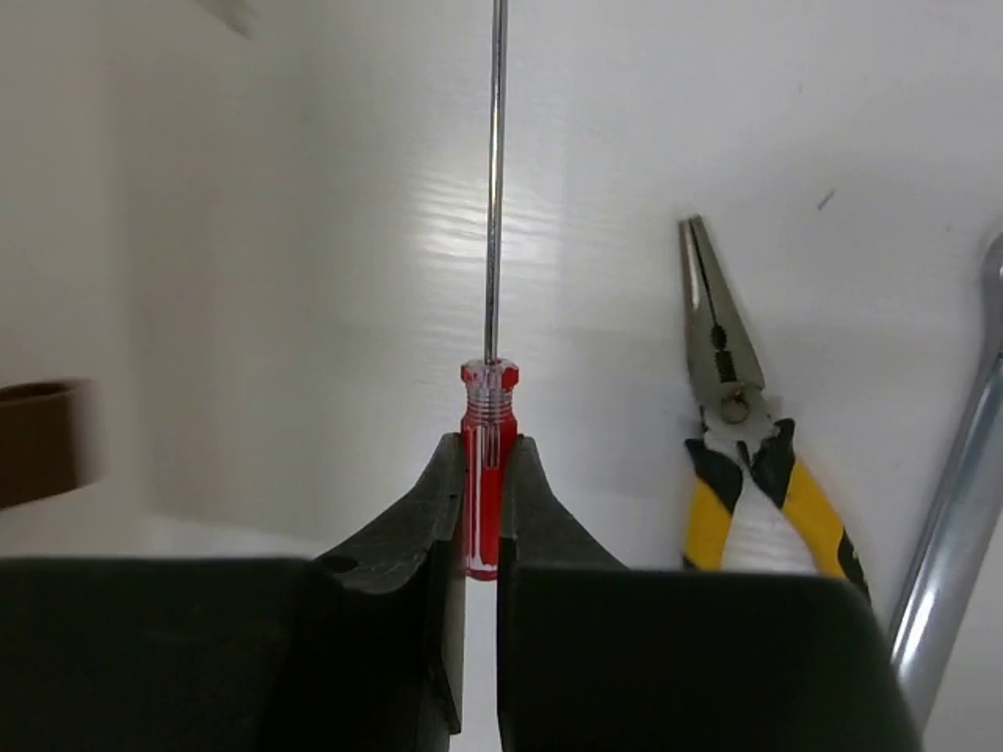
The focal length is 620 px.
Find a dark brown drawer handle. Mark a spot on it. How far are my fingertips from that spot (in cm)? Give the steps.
Where the fingertips would meet: pixel (491, 450), depth ≈ 14.9 cm
Dark brown drawer handle: pixel (38, 441), depth ≈ 11.2 cm
Forward = object depth − fingertip depth = 11.2 − 14.9 = -3.7 cm
Right of the fingertips ≈ -8.2 cm
Down from the fingertips ≈ -0.6 cm
Total distance = √(forward² + right² + down²) = √((-3.7)² + (-8.2)² + (-0.6)²) = 9.0 cm
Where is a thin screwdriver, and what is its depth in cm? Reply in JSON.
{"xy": [488, 397], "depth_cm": 14.7}
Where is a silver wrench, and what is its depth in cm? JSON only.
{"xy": [959, 509], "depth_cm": 19.8}
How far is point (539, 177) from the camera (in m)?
0.197
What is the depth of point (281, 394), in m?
0.228
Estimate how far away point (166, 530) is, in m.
0.250
